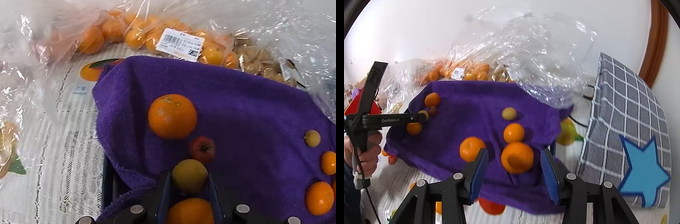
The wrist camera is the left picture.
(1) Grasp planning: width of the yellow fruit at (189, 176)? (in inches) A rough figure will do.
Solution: 1
